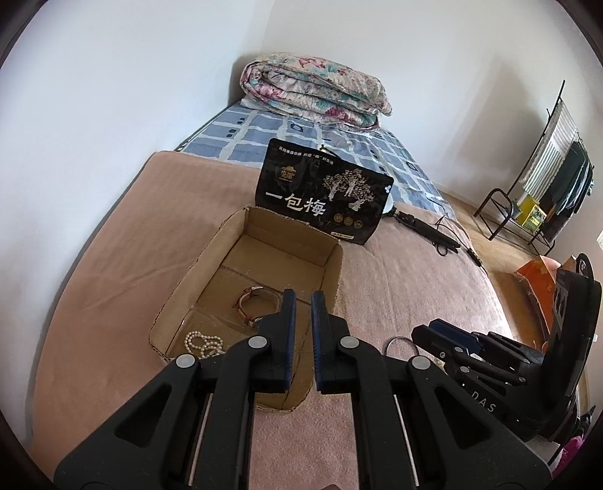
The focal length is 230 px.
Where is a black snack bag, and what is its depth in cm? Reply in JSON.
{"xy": [311, 186], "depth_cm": 40.8}
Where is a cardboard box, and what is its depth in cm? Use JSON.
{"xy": [260, 247], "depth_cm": 38.3}
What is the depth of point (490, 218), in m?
1.815
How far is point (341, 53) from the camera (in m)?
1.143
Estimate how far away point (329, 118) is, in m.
1.039
